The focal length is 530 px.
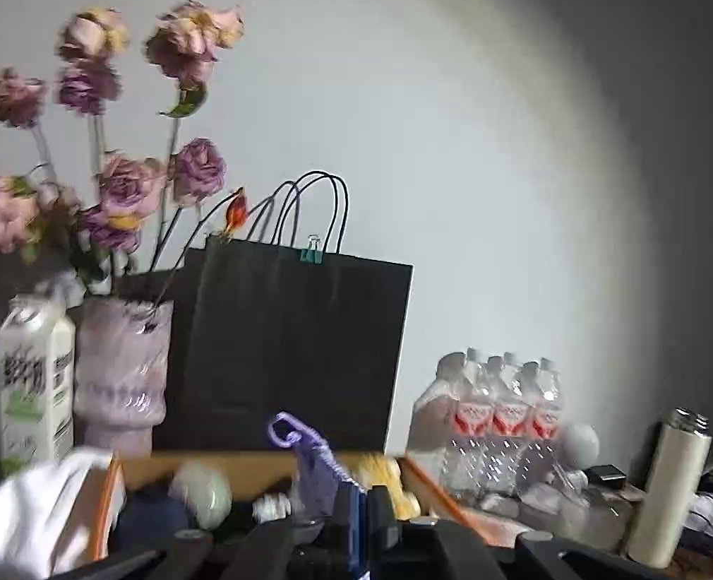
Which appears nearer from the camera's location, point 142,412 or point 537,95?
point 142,412

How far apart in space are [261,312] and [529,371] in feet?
1.358

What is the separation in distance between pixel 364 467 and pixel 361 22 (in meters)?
0.599

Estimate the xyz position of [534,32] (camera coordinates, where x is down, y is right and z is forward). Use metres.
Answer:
(-0.423, 0.278, 0.747)

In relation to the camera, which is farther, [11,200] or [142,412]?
[142,412]

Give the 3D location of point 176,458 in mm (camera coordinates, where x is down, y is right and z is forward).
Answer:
(162, -179, 481)

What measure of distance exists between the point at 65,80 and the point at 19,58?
0.359 metres

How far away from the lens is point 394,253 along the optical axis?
72.6cm

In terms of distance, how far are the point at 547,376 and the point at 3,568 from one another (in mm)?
730

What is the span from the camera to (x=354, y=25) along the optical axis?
696 mm

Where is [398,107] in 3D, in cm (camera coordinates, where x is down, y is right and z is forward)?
(-26.0, 5.8, 71.5)

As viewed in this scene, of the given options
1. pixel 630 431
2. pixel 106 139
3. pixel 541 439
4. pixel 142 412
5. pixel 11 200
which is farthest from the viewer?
pixel 630 431

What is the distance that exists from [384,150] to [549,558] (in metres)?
0.681

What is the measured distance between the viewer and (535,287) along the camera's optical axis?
76.7cm

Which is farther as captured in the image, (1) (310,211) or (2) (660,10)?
(2) (660,10)

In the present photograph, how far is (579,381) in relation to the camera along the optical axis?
2.602ft

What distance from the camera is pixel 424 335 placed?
74.0 cm

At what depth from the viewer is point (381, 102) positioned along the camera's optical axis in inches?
27.94

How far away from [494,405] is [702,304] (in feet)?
1.601

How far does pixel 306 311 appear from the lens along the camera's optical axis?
0.612 metres

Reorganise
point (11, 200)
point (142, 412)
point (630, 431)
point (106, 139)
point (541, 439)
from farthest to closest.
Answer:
1. point (630, 431)
2. point (541, 439)
3. point (106, 139)
4. point (142, 412)
5. point (11, 200)

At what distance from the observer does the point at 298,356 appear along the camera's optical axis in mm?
607

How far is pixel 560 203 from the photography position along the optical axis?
30.31 inches
